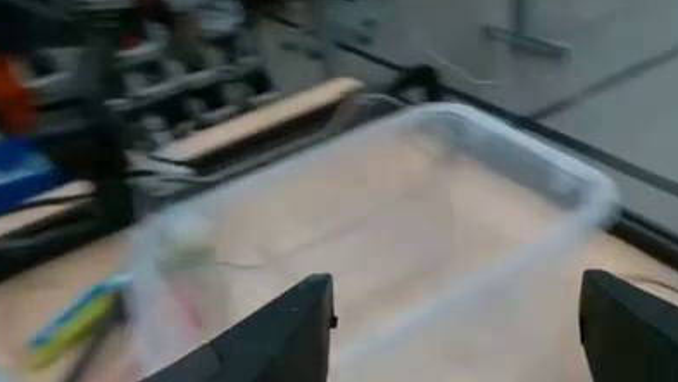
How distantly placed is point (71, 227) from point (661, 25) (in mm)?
2999

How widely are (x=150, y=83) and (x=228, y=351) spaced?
2.316 metres

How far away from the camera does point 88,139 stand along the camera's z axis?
2.067 feet

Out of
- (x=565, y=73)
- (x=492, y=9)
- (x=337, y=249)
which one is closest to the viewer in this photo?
(x=337, y=249)

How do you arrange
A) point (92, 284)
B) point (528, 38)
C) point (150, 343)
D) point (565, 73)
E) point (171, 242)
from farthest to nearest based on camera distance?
1. point (528, 38)
2. point (565, 73)
3. point (92, 284)
4. point (171, 242)
5. point (150, 343)

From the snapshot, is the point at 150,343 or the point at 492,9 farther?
the point at 492,9

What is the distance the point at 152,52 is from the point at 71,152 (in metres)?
1.685

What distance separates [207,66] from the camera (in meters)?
2.271

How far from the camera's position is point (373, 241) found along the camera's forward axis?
1.469ft

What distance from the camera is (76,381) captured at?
46.7cm

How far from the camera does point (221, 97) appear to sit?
7.723 ft

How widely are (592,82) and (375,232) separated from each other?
230.0 centimetres

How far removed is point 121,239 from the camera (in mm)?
657

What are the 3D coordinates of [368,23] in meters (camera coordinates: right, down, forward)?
(0.215, -1.176, 3.932)

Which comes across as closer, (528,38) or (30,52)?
(30,52)

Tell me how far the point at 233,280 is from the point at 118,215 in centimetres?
32.7

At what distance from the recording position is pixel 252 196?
39.5 cm

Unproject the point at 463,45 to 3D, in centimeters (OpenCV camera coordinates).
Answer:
(71.7, -83.1, 314.7)

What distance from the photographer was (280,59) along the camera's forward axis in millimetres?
3769

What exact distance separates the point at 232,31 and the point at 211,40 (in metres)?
0.087

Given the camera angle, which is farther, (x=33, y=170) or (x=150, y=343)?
(x=33, y=170)

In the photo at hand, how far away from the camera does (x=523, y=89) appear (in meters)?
2.494

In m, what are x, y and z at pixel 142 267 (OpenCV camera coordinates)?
(-0.115, 0.045, 0.341)
